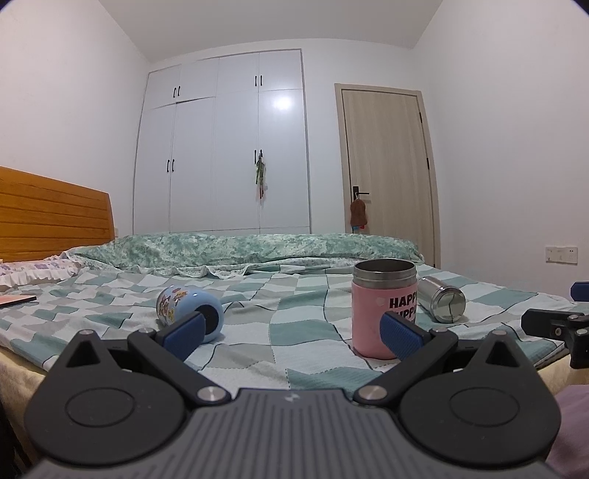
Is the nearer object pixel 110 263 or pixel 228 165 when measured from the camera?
pixel 110 263

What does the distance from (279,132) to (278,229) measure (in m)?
0.865

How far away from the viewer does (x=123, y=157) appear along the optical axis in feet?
6.923

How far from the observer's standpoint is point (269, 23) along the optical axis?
2.047 metres

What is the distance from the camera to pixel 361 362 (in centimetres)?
28.3

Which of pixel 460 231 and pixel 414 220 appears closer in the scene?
pixel 460 231

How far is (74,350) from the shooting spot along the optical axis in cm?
6.7

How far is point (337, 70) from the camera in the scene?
2.291 meters

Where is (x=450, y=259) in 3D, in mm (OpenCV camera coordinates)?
(1397, 126, 2180)

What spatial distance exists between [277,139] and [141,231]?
1.525 m

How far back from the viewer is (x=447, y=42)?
1.619m

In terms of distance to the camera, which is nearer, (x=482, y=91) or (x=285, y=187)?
(x=482, y=91)

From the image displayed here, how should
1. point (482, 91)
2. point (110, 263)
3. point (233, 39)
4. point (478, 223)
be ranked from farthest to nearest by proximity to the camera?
point (233, 39), point (478, 223), point (482, 91), point (110, 263)

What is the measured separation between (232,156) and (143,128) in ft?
3.526

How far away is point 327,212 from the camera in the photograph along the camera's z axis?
90.55 inches

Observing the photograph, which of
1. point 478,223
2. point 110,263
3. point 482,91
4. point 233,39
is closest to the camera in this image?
point 110,263

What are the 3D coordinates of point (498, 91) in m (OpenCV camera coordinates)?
(1.354, -1.019, 1.222)

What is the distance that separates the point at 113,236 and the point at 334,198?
1.882m

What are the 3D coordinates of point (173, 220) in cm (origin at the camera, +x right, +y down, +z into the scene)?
(-109.3, -22.5, 231.9)

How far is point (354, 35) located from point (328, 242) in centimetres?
247.0

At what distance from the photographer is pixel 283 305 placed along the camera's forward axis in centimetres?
57.4

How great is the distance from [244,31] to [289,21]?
17.89 inches

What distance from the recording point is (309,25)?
2085 millimetres
